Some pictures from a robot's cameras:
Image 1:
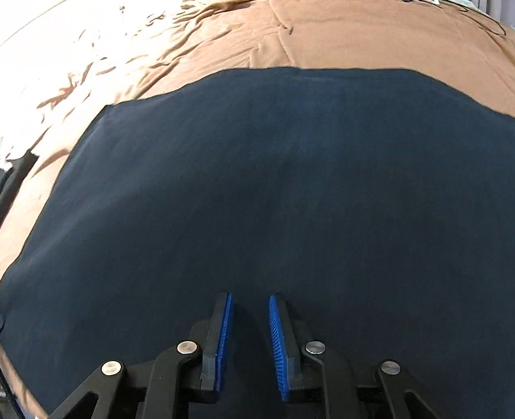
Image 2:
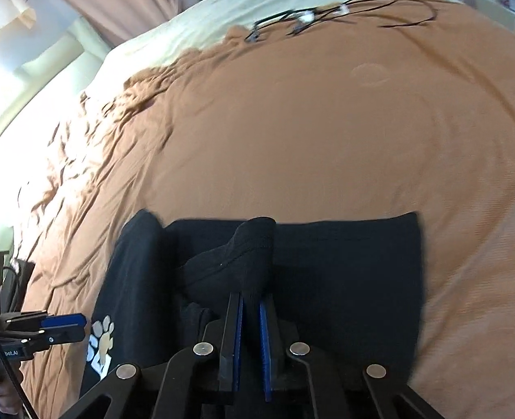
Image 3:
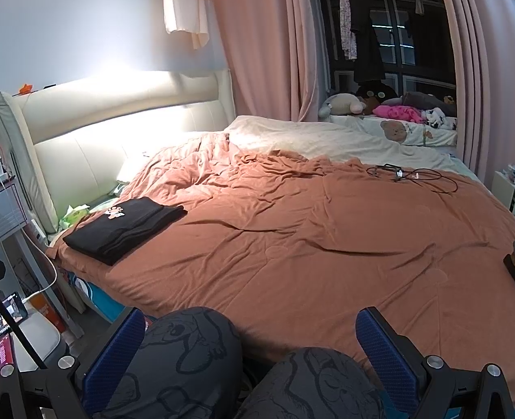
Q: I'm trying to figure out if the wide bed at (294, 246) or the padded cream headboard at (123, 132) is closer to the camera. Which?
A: the wide bed
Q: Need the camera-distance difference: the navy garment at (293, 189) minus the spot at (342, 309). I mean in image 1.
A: 4.3 cm
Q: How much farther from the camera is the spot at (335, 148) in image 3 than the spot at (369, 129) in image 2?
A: 87.5 cm
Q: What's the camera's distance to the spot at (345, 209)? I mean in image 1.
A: 14.8 cm
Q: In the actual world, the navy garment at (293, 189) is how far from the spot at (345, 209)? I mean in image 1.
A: 3.5 cm
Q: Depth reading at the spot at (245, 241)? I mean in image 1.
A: 14.8 cm
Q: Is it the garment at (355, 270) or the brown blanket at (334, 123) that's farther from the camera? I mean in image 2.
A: the brown blanket
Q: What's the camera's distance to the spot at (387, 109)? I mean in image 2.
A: 25.2 cm
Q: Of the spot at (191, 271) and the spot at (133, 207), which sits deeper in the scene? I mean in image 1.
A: the spot at (133, 207)
